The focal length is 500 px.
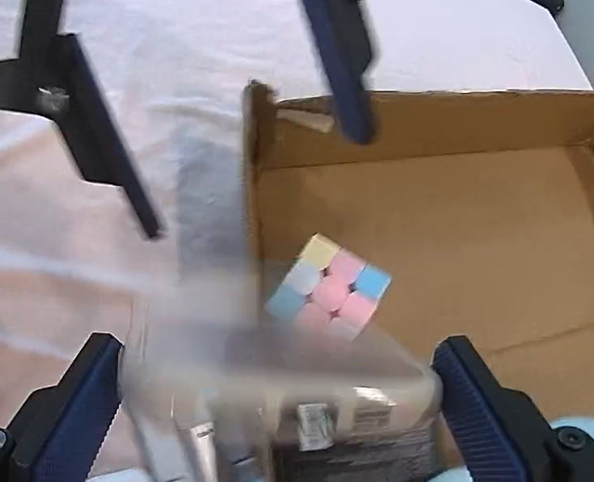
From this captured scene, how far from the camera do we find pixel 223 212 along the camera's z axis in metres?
0.355

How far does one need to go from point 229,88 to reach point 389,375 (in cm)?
33.5

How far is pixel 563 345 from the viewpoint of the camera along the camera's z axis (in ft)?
1.135

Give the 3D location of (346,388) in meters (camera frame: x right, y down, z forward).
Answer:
(0.012, 0.036, 0.116)

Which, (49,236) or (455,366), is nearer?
(455,366)

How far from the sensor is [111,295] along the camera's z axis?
0.296 meters

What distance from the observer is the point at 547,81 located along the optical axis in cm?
70.0

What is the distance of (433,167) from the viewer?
389 mm

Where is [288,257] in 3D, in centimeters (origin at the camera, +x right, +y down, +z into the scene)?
(-0.6, 1.2, 35.2)

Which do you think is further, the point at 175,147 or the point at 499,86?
the point at 499,86

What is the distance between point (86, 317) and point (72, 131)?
0.199m

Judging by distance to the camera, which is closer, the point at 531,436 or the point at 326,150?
the point at 531,436

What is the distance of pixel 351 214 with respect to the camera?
369 mm

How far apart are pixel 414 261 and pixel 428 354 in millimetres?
69

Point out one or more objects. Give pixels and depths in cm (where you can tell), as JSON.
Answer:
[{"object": "clear plastic case", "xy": [280, 382]}, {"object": "half-hidden dark packet", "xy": [351, 480], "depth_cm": 25.9}]

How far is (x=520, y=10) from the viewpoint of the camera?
2.552ft

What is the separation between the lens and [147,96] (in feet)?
1.193

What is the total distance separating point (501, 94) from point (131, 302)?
300 millimetres
